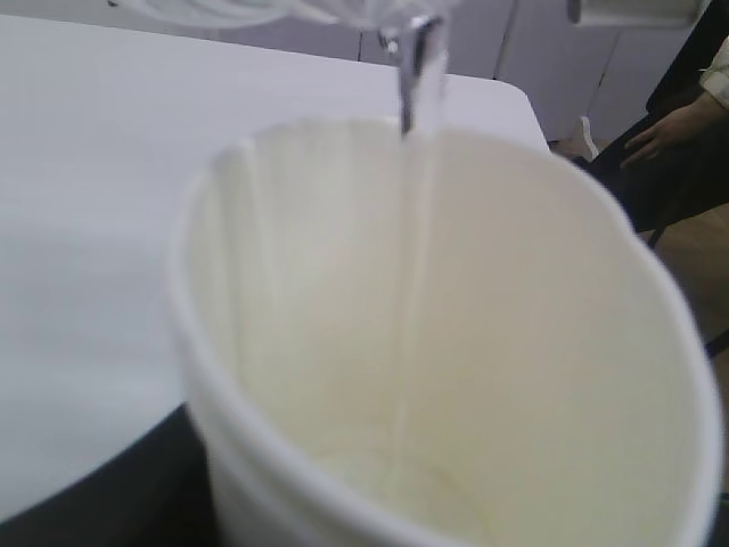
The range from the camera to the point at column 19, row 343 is 234 millimeters.
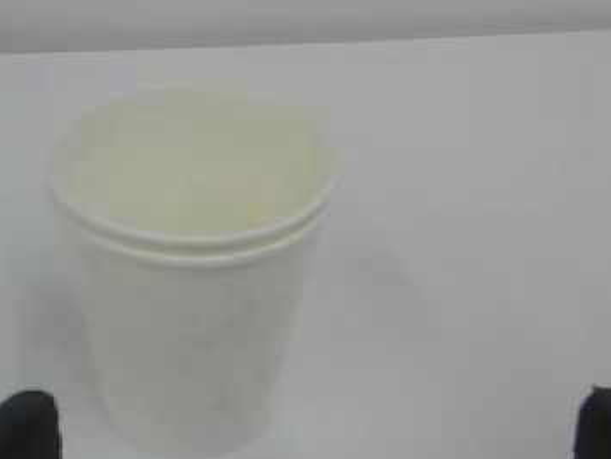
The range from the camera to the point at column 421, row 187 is 372 millimeters.
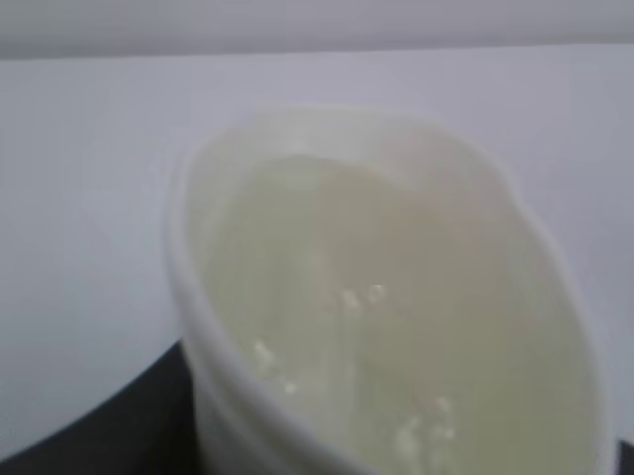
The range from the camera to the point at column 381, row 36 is 376 millimeters.
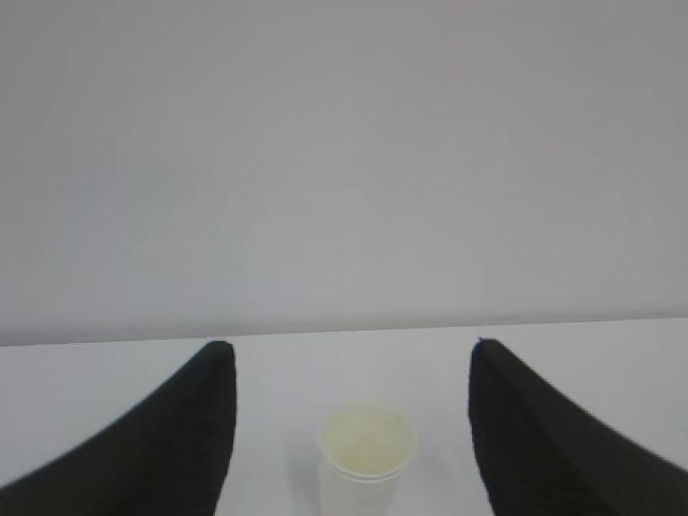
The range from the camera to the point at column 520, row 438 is 88 millimeters.
